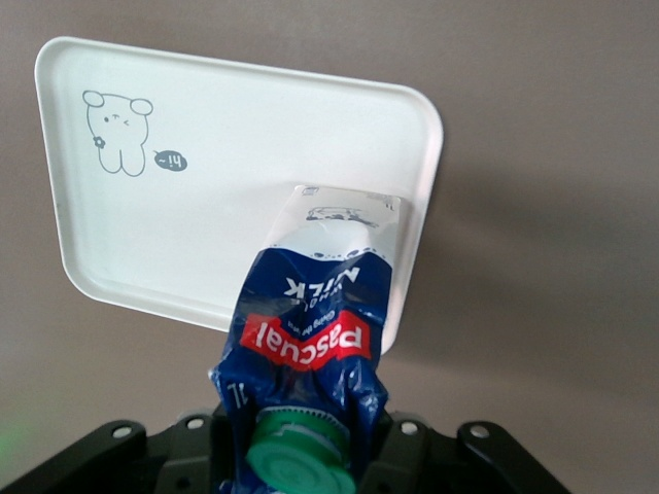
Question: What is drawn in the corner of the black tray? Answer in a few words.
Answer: The tray is white; a cartoon animal.

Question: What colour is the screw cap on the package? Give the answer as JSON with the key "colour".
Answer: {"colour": "green"}

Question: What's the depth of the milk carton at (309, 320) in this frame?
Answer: 0.148 meters

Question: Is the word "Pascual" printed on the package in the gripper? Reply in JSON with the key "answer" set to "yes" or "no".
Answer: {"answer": "yes"}

